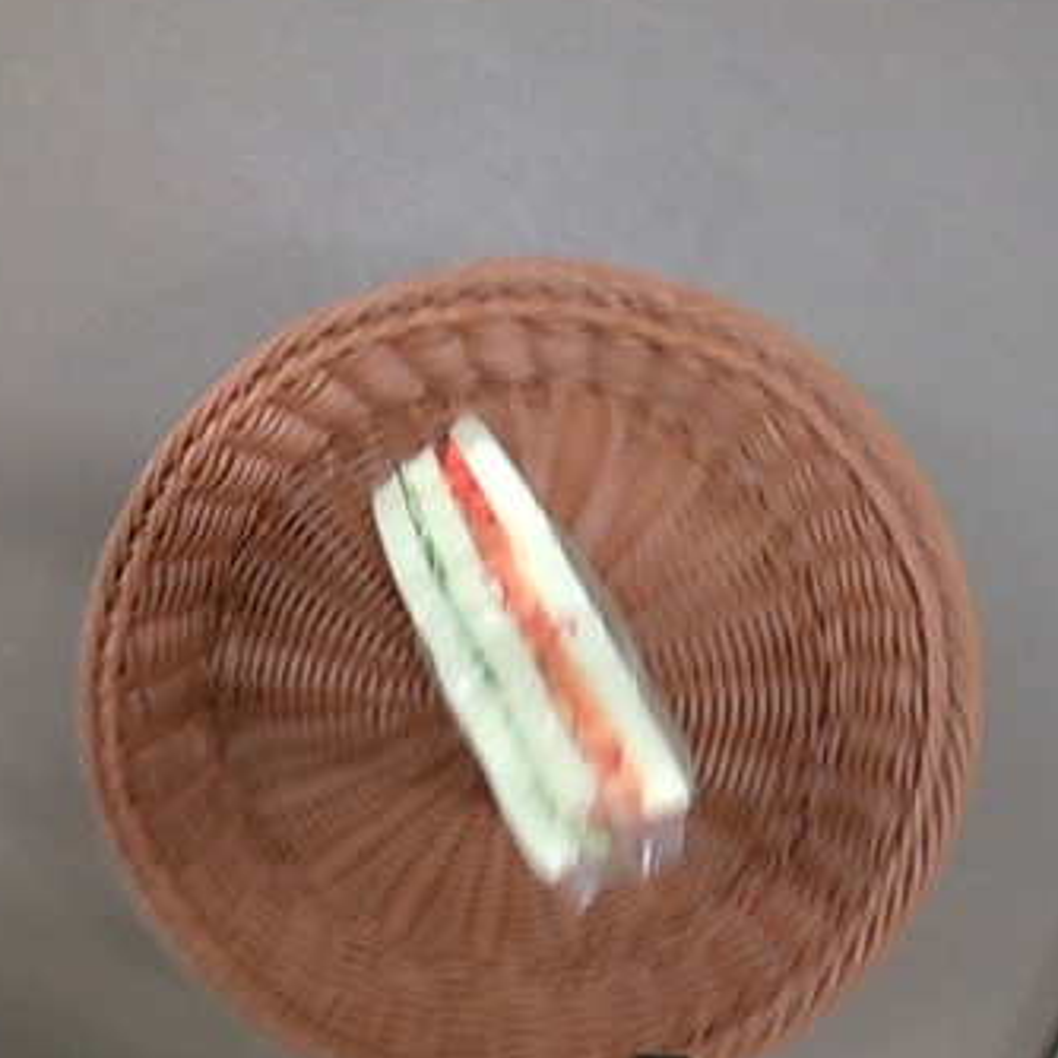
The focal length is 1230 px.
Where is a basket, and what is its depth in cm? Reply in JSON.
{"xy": [312, 844], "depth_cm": 46.8}
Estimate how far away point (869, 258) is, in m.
0.410
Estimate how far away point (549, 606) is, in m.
0.359
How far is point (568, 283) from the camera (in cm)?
36.4
